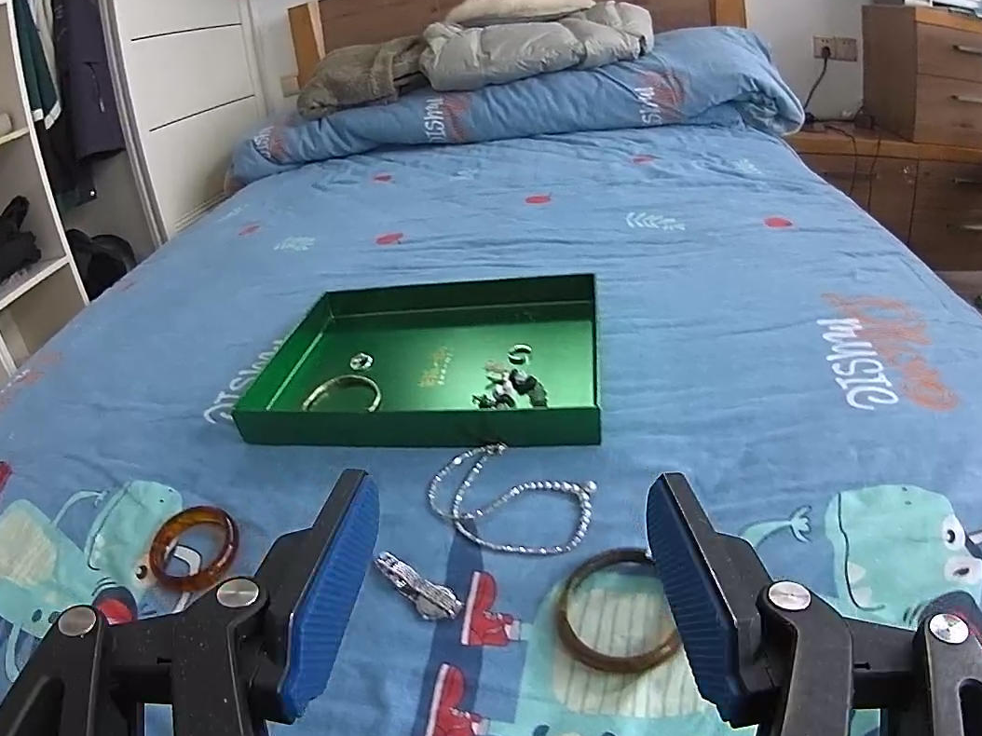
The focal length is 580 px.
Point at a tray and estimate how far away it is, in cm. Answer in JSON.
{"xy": [426, 430], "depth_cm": 41.4}
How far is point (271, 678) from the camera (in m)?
0.063
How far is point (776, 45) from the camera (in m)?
1.641
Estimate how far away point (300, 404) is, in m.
0.489
